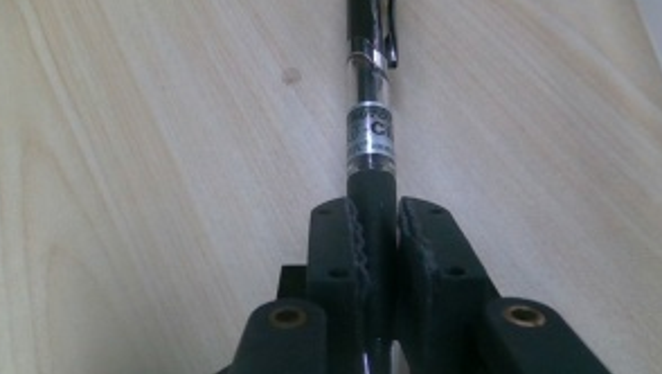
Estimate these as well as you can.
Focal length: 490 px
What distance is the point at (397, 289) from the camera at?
92 mm
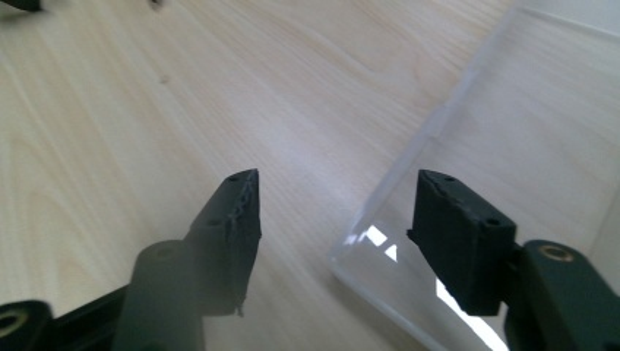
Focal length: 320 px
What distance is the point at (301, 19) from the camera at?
181 mm
